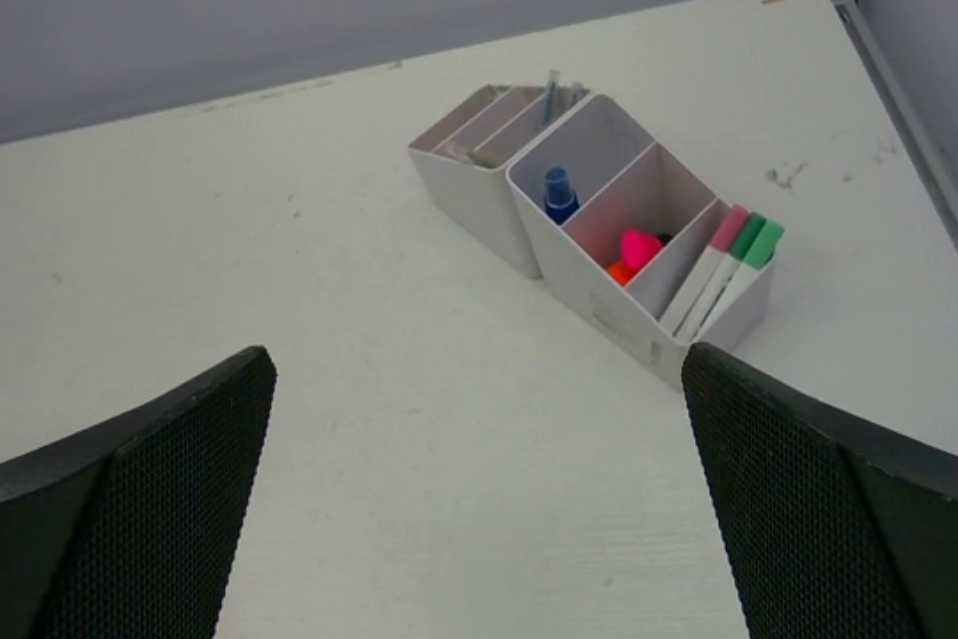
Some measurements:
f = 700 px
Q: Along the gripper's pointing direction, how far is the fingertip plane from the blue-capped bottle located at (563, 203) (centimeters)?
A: Close to 24 centimeters.
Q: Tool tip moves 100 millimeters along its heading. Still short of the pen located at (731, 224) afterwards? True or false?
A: True
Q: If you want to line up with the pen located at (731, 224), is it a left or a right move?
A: Pretty sure it's right.
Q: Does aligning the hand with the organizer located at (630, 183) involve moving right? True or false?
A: True
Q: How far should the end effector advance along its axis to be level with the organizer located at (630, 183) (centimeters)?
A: Estimated 26 centimeters.
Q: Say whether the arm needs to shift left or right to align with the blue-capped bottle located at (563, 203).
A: The answer is right.
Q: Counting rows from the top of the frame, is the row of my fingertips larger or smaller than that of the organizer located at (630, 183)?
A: The row number is larger for the fingertips.
